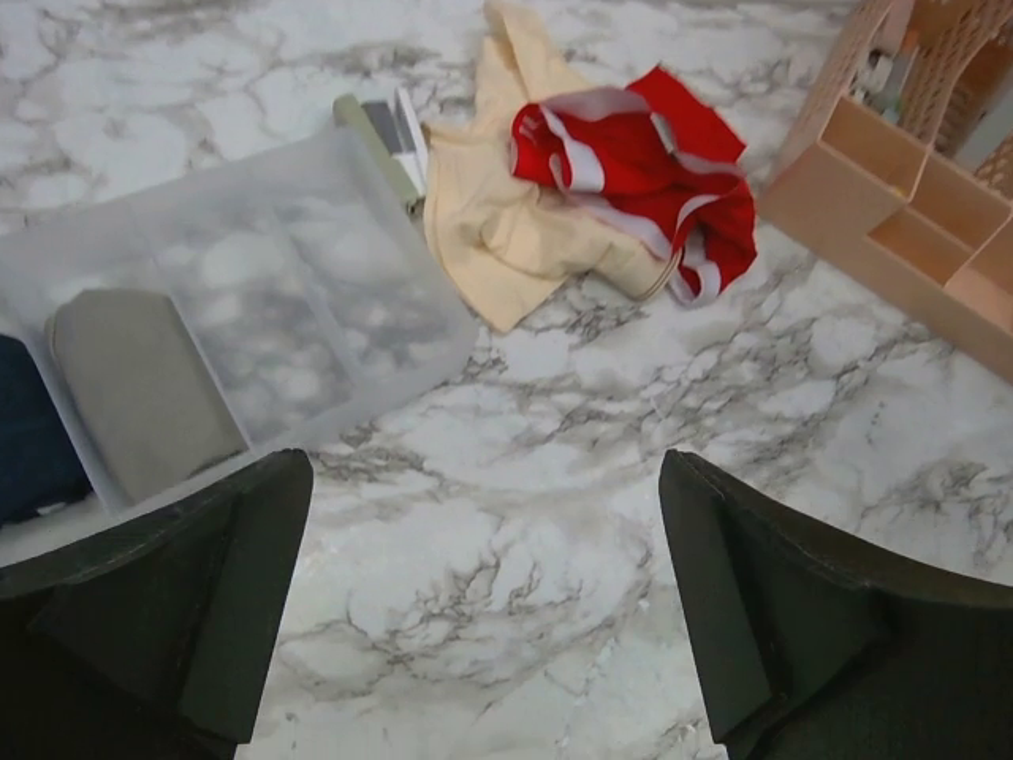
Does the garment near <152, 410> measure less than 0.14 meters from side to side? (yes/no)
Yes
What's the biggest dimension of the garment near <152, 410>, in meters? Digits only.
0.116
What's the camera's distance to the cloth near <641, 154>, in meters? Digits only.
0.462
